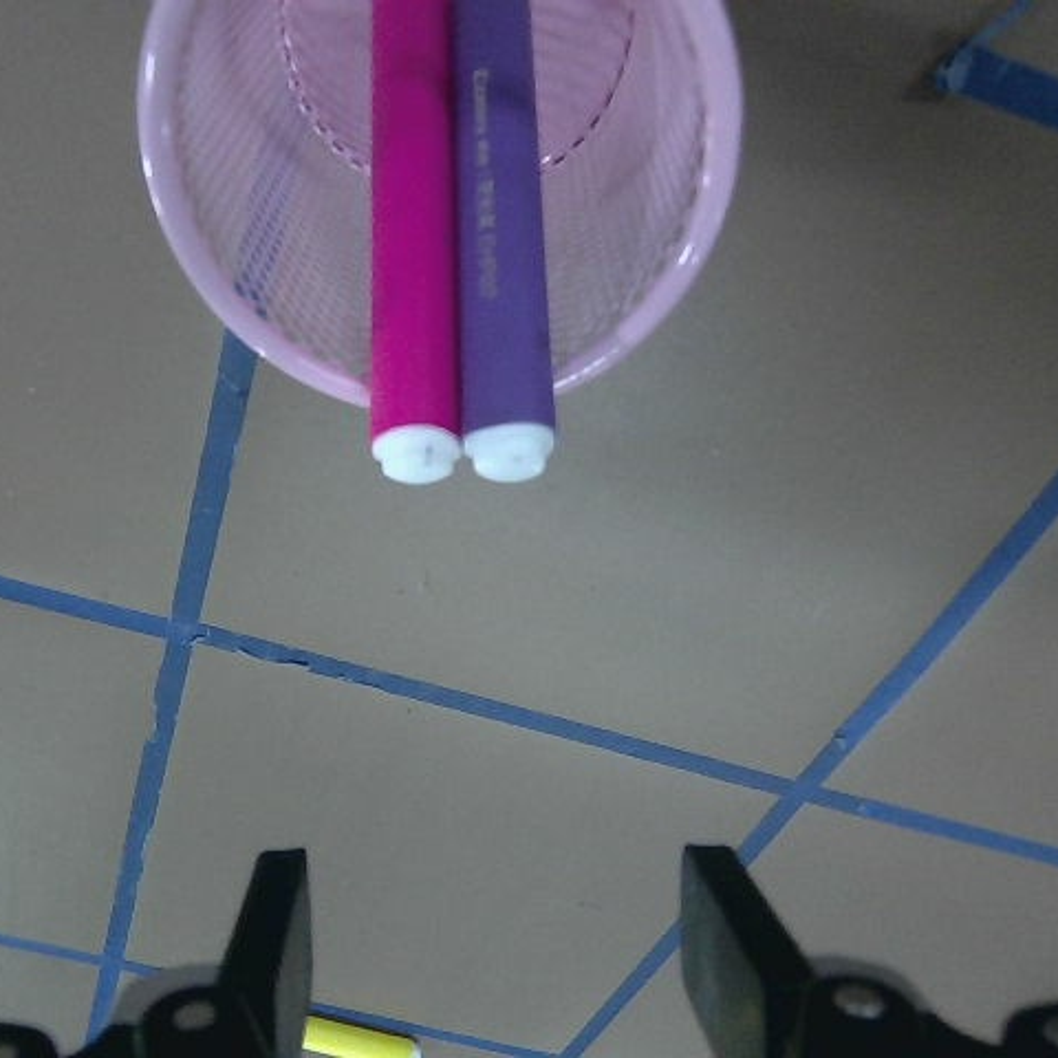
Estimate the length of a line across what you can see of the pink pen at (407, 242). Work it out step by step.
Real span ≈ 1.3 cm
Endpoints: (373, 242), (455, 242)
Span in pixels = 455 − 373 = 82 px
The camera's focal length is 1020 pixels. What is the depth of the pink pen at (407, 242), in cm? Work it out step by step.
Depth = focal length × real span ÷ span in pixels = 1020 × 1.3 ÷ 82 = 16.2 cm
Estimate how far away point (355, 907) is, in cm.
45.5
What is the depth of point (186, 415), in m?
0.300
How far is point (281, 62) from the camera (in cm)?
21.5
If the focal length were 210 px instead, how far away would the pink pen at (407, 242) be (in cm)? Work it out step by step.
Depth = focal length × real span ÷ span in pixels = 210 × 1.3 ÷ 82 = 3.3 cm
